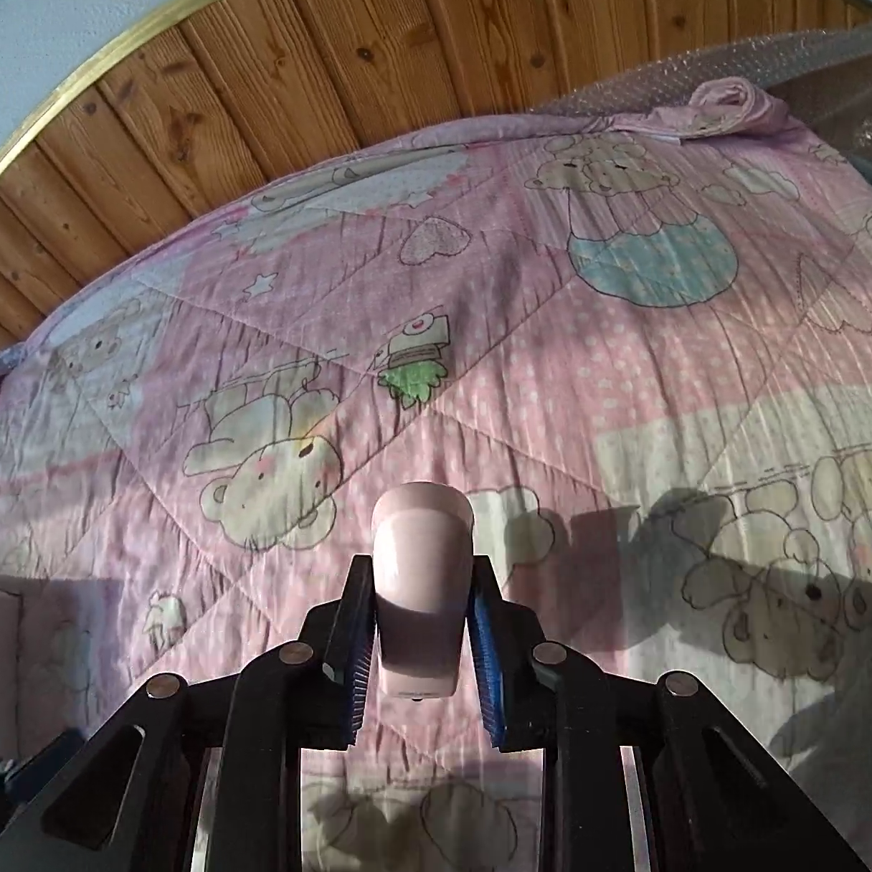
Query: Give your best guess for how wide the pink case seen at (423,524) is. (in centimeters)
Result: 2.2 centimeters
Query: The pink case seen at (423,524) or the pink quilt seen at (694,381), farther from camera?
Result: The pink quilt
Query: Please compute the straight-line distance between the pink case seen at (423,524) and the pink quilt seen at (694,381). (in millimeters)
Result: 157 millimeters
